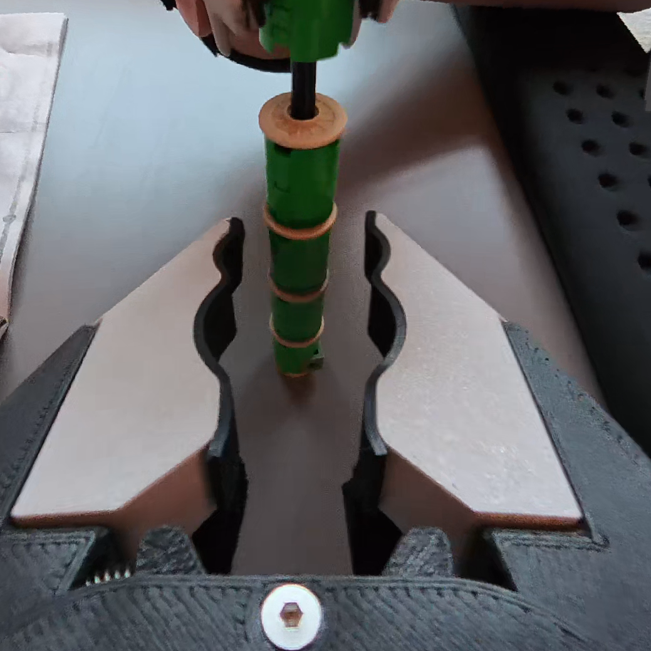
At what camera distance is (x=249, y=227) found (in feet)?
0.690

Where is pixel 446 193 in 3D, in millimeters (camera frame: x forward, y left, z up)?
(233, -56, 63)

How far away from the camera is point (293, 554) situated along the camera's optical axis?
0.157 metres

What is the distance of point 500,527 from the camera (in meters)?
0.067

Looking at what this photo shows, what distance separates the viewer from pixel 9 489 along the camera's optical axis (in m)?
0.068

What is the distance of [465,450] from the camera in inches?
2.93

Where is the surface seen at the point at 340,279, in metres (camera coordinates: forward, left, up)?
(0.204, -0.006, 0.020)

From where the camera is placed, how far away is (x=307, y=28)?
7.5 cm

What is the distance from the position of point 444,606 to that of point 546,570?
0.59 inches

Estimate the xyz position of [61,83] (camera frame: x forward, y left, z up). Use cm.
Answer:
(23.6, 13.4, 12.3)

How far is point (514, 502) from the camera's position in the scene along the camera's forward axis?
6.8cm

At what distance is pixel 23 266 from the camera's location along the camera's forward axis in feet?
0.615

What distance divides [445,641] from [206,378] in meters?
0.049

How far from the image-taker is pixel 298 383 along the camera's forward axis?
0.181 m
